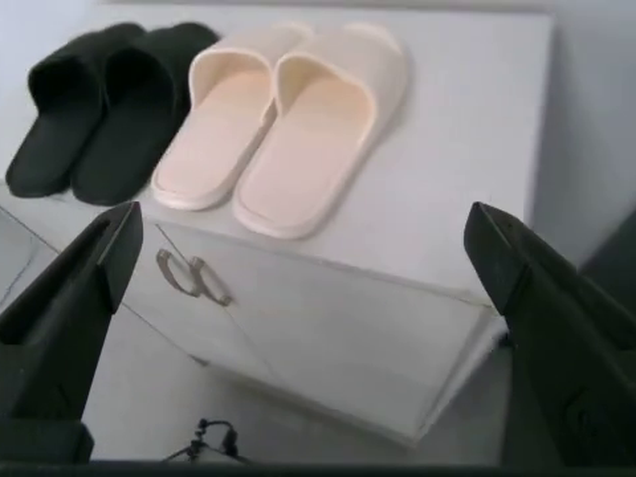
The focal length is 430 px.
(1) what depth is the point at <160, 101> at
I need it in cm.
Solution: Estimated at 43.9 centimetres.
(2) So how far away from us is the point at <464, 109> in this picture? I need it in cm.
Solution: I'd say 42.1 centimetres.
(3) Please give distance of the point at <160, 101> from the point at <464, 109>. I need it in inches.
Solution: approx 11.9 inches
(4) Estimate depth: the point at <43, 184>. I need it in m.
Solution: Close to 0.423 metres.
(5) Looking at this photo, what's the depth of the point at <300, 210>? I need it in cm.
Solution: 37.3 centimetres.
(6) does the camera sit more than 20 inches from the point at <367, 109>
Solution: No
